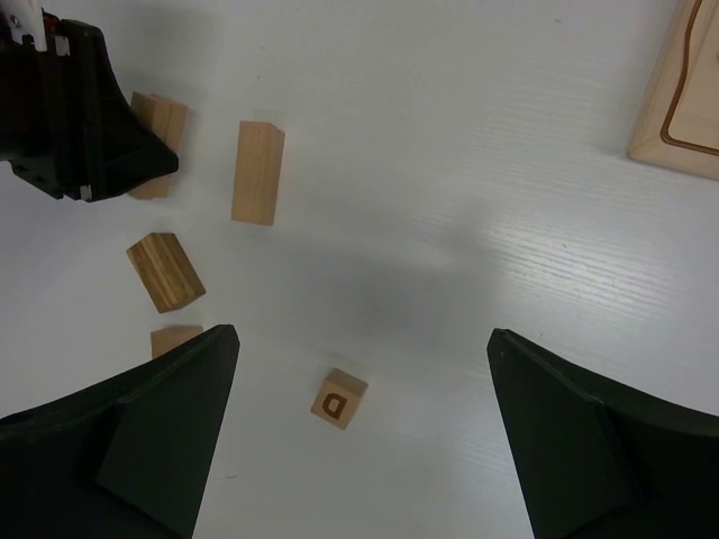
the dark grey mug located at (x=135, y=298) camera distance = no dark grey mug in this image
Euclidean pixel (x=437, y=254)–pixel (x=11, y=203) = 15.6 inches
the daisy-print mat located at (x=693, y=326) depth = daisy-print mat not found
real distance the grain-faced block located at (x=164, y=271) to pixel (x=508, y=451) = 11.8 inches
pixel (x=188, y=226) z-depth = 14.6 inches
